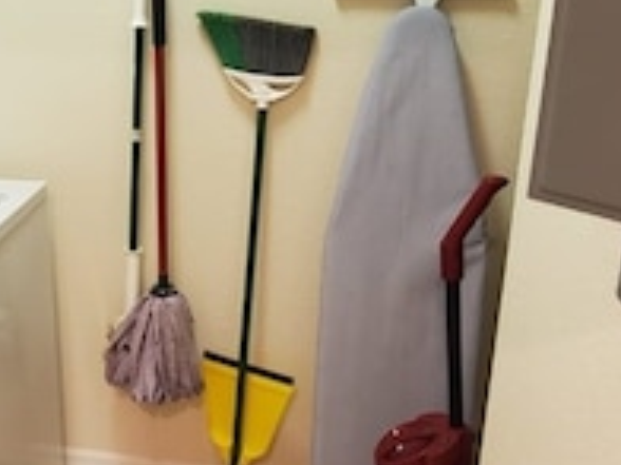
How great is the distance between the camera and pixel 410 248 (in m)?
1.85

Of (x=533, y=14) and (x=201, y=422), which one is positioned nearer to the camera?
(x=533, y=14)

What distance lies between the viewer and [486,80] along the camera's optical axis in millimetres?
1865

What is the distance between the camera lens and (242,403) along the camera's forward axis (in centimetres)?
208

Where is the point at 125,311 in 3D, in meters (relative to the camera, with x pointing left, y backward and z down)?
(0.50, -2.06, 0.21)

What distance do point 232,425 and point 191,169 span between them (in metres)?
0.70

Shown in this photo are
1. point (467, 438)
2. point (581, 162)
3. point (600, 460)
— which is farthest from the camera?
point (467, 438)

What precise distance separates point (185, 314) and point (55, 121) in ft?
1.94

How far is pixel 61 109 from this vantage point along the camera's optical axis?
190 centimetres

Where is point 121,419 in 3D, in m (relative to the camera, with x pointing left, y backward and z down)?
(0.54, -2.21, 0.52)

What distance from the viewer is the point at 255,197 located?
1.92 m

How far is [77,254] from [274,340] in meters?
0.55

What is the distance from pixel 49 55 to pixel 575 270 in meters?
1.36

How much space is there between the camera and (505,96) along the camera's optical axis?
1878mm

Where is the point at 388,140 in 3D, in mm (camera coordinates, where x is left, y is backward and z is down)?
(-141, -1813, -201)

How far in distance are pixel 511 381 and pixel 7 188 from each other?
1239 millimetres

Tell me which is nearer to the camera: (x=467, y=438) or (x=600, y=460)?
(x=600, y=460)

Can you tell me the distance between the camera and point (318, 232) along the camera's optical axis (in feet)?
6.58

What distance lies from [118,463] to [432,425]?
948 mm

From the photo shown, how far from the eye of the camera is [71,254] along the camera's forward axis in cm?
203

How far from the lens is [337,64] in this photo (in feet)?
6.13

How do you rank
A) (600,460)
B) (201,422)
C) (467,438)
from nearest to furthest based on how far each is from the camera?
(600,460)
(467,438)
(201,422)

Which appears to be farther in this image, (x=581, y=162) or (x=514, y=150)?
(x=514, y=150)
